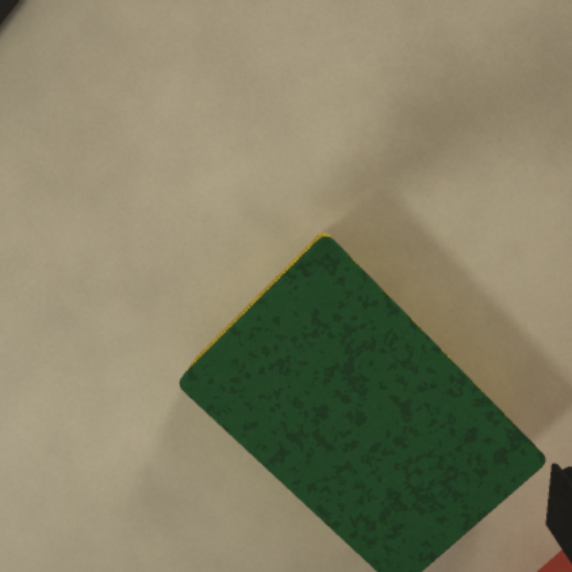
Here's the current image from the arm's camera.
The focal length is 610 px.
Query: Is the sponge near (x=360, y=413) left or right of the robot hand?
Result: Right, that's it.
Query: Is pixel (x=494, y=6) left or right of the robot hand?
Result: Right, that's it.
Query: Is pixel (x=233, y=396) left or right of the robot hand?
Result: Left, that's it.
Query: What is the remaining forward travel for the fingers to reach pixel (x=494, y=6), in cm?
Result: Roughly 11.7 cm ahead of the tips.
